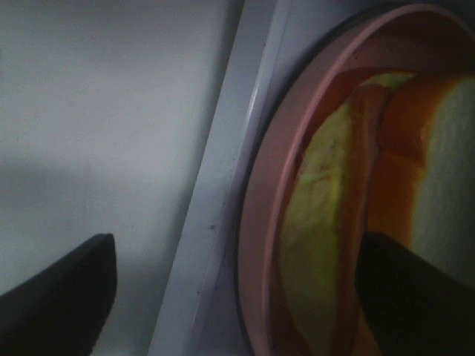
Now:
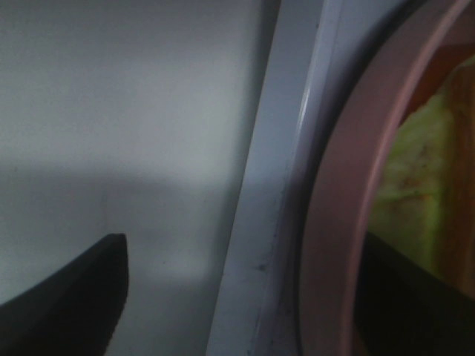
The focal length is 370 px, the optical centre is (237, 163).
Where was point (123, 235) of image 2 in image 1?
on the gripper
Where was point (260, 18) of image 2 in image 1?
[223, 30]
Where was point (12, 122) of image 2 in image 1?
[15, 98]
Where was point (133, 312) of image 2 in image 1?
hidden
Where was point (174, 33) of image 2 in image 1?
[152, 37]
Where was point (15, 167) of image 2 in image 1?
[15, 136]
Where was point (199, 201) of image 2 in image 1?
[164, 176]
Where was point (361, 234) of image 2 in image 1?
[280, 194]
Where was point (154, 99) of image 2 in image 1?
[133, 89]
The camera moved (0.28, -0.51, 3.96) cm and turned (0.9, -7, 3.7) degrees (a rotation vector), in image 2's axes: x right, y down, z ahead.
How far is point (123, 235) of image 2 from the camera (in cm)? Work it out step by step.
Same point in image 1: it moves with the camera, so can't triangulate
Estimated depth ≈ 11.7 cm
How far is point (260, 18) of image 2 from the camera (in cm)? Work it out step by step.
Same point in image 1: (223, 30)
Lens distortion: small
Corrected for the turn = (223, 30) rotated by (-0.9, 7, -3.7) degrees = (260, 36)
Shift in y = 36 - 18 = 18 px
Pixels from centre = 36 - 163 = -127 px
Depth = (focal length * move down - pixels from centre * move ahead) / shift = (370 * (-0.51) - (-127) * 3.96) / 18 = (-188.7 - (-502.92)) / 18 = 314.22 / 18 = 17.5 cm
